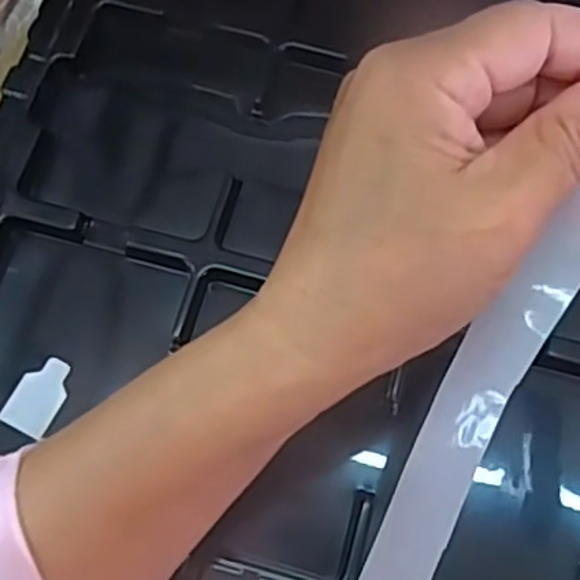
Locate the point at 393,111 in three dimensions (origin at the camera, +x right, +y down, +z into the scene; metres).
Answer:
(0.024, -0.041, 0.175)

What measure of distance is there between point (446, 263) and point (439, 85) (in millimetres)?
41

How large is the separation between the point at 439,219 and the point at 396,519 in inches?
4.17

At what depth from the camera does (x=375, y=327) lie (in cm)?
18.0

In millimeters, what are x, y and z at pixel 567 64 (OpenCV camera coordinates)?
(69, -56, 189)

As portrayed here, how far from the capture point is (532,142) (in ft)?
0.613

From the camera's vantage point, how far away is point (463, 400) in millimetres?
218

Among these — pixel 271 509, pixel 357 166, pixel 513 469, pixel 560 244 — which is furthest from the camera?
pixel 271 509

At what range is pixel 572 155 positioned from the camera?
0.186 metres

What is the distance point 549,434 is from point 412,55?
6.45 inches

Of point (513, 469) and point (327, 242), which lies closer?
point (327, 242)

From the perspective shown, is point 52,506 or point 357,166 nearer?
point 357,166

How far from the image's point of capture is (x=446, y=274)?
0.585 ft

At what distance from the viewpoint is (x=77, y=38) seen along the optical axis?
331mm

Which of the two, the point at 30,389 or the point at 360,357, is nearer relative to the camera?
the point at 360,357

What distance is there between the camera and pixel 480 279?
0.593 feet

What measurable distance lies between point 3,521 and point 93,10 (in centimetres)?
22.1

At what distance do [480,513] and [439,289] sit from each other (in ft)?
0.422

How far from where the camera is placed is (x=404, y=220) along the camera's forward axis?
6.88 inches

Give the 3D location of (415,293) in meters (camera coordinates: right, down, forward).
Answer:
(0.029, 0.001, 0.179)

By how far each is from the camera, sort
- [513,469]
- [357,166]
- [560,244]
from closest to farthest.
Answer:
[357,166] → [560,244] → [513,469]

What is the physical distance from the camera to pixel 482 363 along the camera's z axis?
0.704 ft

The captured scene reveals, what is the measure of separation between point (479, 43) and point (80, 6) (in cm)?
21.9
